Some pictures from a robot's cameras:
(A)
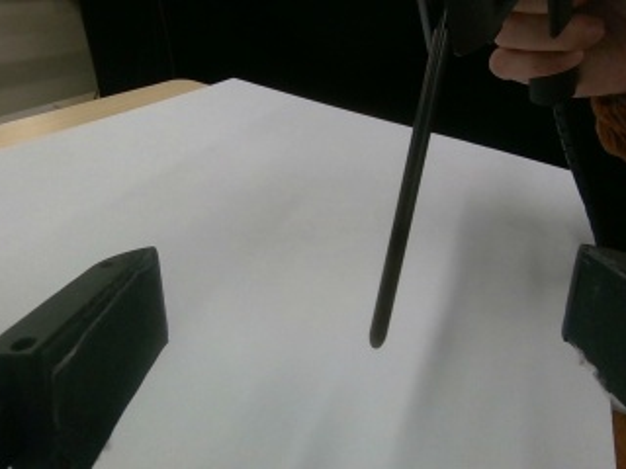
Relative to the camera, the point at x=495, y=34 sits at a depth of 13.6 cm.
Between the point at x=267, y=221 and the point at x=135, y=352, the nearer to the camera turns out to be the point at x=135, y=352.
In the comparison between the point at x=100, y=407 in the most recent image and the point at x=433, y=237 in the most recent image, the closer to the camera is the point at x=100, y=407 in the most recent image.
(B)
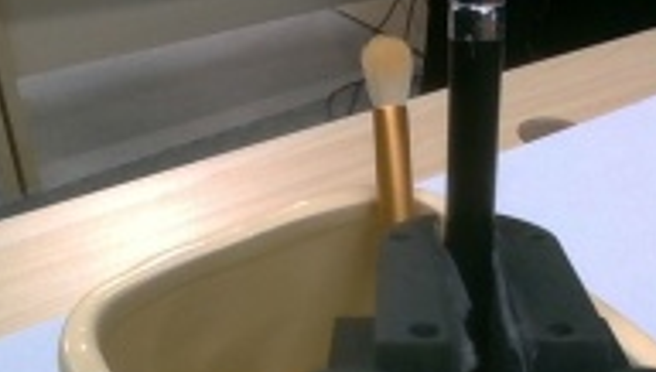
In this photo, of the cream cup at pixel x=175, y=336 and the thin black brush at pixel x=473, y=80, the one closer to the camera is the thin black brush.
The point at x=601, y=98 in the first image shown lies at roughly 24.1 cm from the camera.
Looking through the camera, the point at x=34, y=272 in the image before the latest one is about 25.9 cm away.
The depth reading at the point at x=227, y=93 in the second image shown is 169.9 cm.
